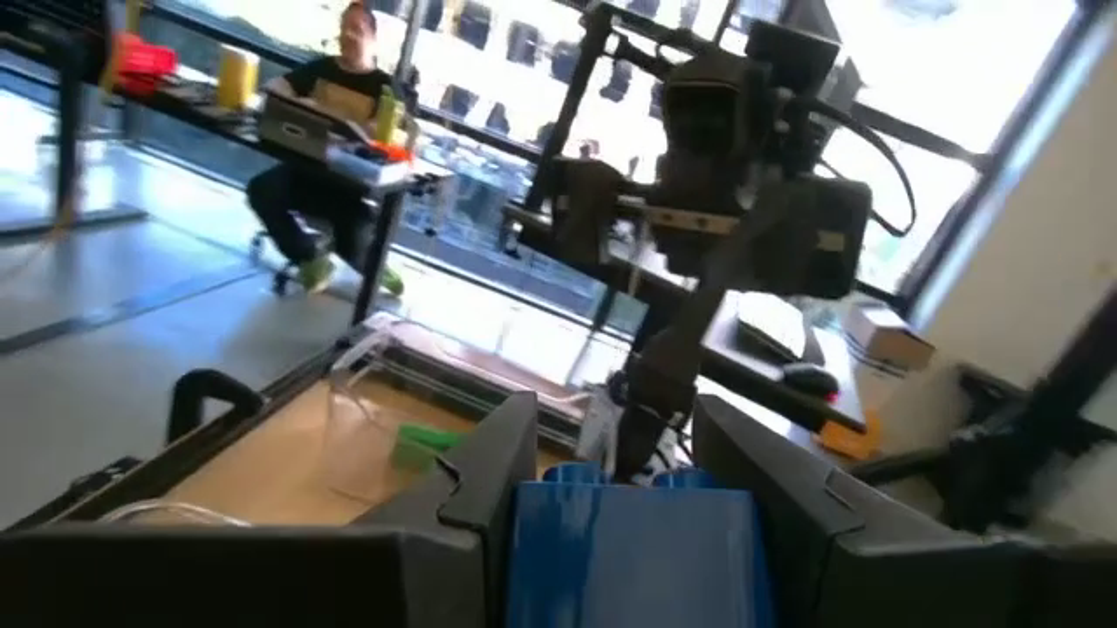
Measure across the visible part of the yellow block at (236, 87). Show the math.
Physical size ≈ 20.6 cm
Opposite edges: (235, 109), (240, 50)
Apparent size = √((240 - 235)² + (109 - 50)²) = 59 px
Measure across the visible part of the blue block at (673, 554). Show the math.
Physical size ≈ 3.1 cm
Opposite edges: (512, 554), (761, 554)
Apparent size = 761 - 512 = 249 px
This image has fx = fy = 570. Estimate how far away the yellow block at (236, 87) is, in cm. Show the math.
Distance = focal length × physical size / apparent size = 570 × 20.6 / 59 = 199.0 cm
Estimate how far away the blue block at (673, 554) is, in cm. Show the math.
Distance = focal length × physical size / apparent size = 570 × 3.1 / 249 = 7.1 cm
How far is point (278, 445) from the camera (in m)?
0.519
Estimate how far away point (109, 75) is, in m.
1.766
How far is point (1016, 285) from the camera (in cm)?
285.1
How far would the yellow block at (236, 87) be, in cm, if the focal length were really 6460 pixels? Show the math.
Distance = focal length × physical size / apparent size = 6460 × 20.6 / 59 = 2255.5 cm
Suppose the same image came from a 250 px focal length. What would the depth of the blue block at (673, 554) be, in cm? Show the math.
Distance = focal length × physical size / apparent size = 250 × 3.1 / 249 = 3.1 cm
